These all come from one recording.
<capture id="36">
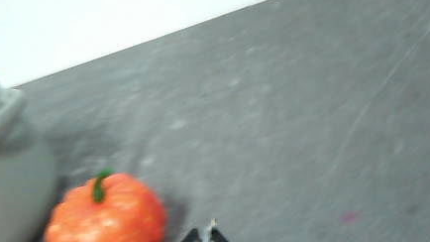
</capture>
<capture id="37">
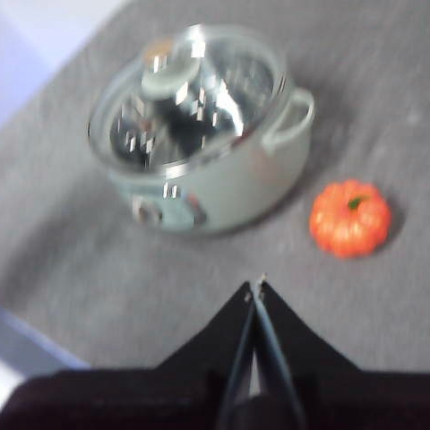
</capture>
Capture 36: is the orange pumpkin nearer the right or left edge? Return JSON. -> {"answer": "left"}
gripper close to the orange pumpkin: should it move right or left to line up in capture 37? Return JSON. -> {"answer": "right"}
